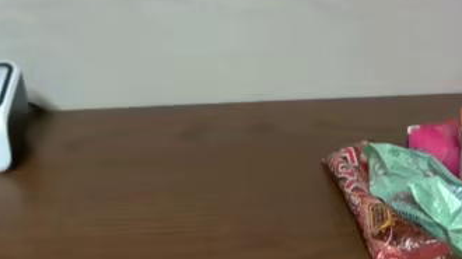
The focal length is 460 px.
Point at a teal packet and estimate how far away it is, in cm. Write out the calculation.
Location: (415, 184)
Edges: (413, 221), (448, 172)
Size in the image = √((448 − 413)² + (221 − 172)²) = 60 px
True size ≈ 4.7 cm
Depth = focal length × true size ÷ size in the image = 460 × 4.7 ÷ 60 = 36.0 cm
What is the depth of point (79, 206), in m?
0.427
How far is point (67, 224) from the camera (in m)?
0.404
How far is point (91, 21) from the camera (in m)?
0.564
